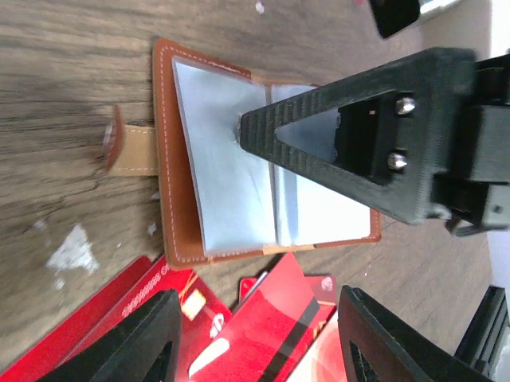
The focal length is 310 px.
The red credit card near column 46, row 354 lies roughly 7.6 cm from the fingertips.
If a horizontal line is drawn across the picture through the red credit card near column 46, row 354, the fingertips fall above it.
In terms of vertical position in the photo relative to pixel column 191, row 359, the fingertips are further up.
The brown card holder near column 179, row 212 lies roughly 6.0 cm from the fingertips.
